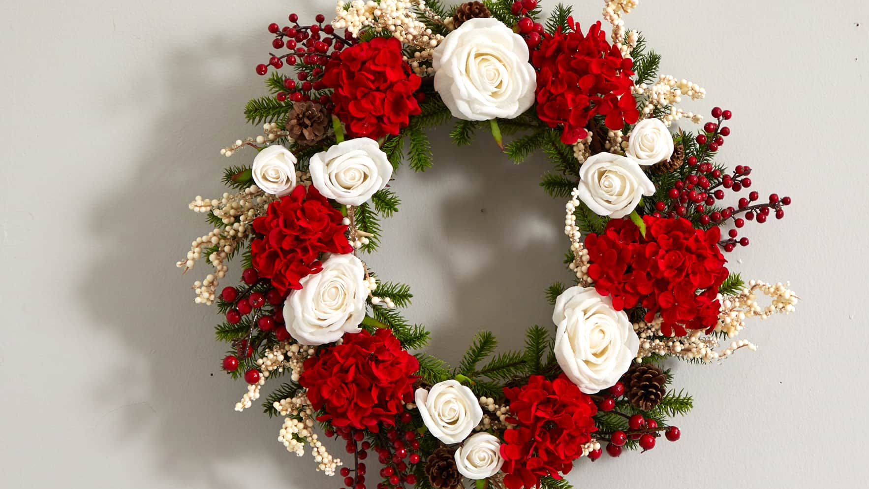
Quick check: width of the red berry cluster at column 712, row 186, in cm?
About 12 cm.
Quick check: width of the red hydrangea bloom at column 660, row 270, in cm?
About 14 cm.
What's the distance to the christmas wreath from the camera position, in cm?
About 162 cm.
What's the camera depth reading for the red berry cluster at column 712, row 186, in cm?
About 170 cm.
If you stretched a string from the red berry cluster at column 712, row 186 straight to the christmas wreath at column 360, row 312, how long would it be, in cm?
About 39 cm.
